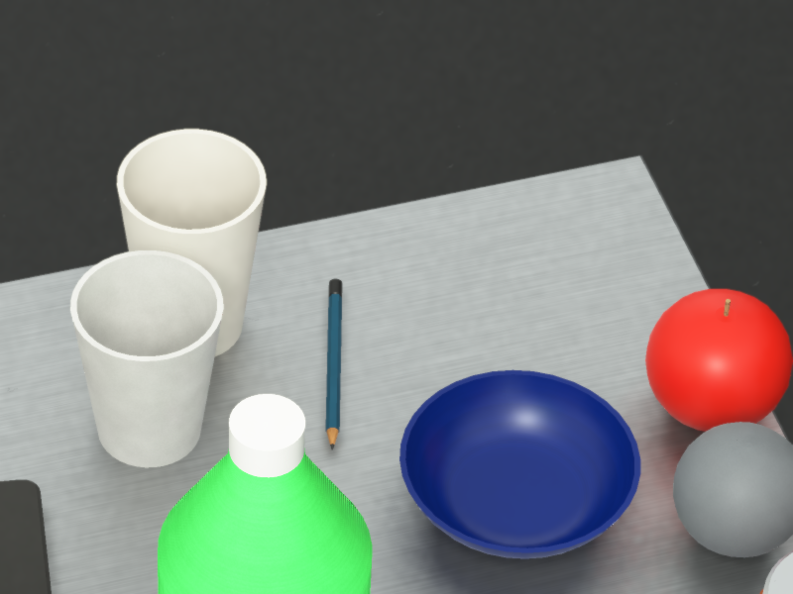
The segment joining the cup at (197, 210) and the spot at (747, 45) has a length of 5.4 ft.
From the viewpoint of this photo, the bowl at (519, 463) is 6.0 ft away.
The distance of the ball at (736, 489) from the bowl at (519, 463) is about 0.4 ft.
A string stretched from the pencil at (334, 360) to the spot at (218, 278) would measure 0.3 ft.
